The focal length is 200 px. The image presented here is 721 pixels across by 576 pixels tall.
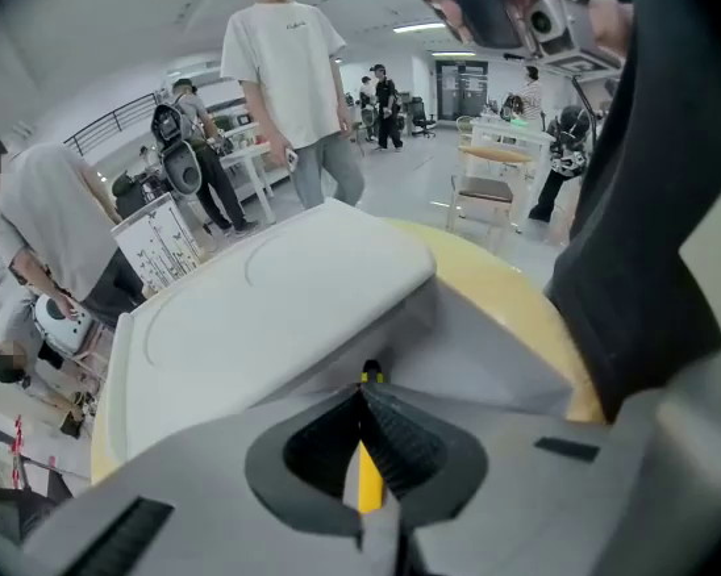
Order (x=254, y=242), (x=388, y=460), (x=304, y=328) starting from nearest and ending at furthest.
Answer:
(x=388, y=460)
(x=304, y=328)
(x=254, y=242)

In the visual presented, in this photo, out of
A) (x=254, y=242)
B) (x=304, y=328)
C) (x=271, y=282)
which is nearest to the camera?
(x=304, y=328)

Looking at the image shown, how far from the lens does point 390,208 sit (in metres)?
1.97

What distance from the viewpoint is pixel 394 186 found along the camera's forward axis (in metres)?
2.32

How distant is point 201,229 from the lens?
2.14 metres

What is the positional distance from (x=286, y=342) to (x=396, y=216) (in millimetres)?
1947

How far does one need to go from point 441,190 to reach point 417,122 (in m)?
3.91

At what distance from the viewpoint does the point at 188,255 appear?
0.671ft

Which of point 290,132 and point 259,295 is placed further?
point 290,132

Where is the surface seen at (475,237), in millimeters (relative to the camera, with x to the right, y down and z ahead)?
(926, -406, 1456)

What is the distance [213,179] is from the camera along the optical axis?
1369 mm

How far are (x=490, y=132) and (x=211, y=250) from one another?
268.6cm

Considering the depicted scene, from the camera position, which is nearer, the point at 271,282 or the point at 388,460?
the point at 388,460

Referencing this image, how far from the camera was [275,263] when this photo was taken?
147mm

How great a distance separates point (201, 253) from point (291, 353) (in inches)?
8.73

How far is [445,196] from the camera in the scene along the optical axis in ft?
6.66

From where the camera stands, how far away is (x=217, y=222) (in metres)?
1.78

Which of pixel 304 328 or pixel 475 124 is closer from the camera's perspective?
pixel 304 328

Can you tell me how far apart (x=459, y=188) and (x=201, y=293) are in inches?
52.84

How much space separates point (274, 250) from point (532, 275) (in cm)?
157.4

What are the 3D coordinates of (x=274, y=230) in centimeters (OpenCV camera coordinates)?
(-8.3, -5.6, 17.8)

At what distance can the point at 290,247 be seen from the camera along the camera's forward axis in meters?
0.16

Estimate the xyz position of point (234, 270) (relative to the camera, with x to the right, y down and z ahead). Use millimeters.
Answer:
(-105, -15, 149)
